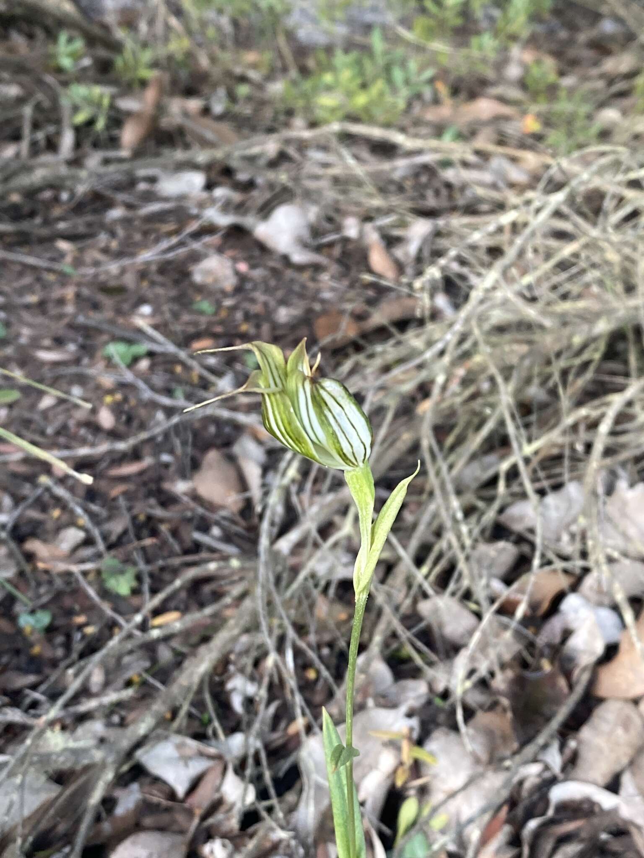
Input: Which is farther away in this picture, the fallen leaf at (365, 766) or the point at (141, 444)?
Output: The point at (141, 444).
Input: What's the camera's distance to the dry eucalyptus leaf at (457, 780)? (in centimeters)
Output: 32.2 centimeters.
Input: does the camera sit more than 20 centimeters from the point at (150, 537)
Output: Yes.
